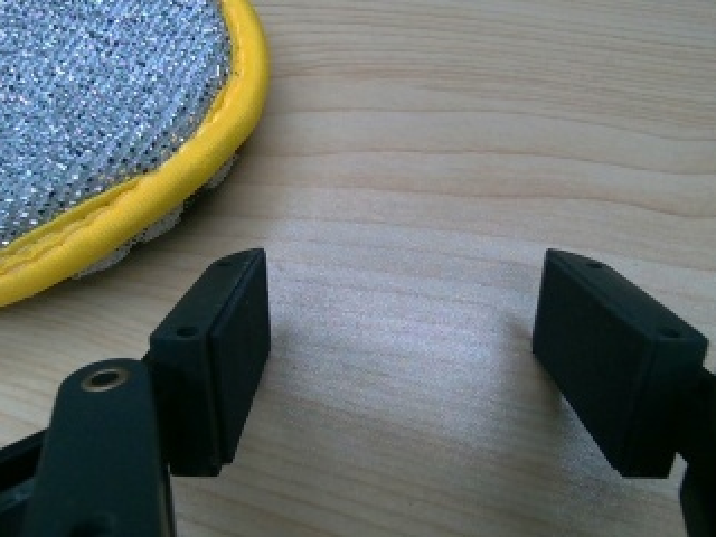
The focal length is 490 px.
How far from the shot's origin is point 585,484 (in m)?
0.101

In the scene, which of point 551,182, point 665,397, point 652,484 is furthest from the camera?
point 551,182

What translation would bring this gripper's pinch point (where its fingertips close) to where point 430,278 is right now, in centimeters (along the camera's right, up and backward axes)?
(0.8, 0.4, -1.0)

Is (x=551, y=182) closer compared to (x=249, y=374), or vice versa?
(x=249, y=374)

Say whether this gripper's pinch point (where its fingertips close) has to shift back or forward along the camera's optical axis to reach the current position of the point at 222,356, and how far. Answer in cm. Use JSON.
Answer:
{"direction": "back", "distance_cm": 4.3}

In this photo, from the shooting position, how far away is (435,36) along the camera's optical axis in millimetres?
160

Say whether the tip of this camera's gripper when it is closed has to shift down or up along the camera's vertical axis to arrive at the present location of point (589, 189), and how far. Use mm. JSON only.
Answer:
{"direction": "up", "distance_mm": 28}

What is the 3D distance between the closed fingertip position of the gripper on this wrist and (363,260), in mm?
17

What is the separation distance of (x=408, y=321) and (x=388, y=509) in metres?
0.041

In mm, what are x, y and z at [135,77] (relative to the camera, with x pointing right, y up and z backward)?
(-52, 44, -113)

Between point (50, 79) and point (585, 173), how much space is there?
13.8cm

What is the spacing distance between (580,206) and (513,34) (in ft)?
0.224

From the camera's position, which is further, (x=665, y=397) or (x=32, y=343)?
(x=32, y=343)

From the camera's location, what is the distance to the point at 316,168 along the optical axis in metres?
0.137

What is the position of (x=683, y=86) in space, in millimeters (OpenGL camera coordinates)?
(101, 57, -149)

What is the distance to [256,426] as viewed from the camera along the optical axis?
107mm

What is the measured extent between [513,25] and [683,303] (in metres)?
0.104

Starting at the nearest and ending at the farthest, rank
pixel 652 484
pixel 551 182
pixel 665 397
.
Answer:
pixel 665 397
pixel 652 484
pixel 551 182

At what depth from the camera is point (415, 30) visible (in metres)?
0.161

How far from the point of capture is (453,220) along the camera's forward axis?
129 mm

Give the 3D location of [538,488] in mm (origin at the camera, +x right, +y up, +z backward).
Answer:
(38, -46, -100)

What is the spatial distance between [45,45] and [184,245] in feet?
0.190

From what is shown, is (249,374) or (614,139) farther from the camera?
(614,139)

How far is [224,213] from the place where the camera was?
0.131 meters

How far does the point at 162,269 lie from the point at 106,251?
0.021 meters

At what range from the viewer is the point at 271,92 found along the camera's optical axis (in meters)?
0.149

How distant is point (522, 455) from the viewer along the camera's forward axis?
0.103 m
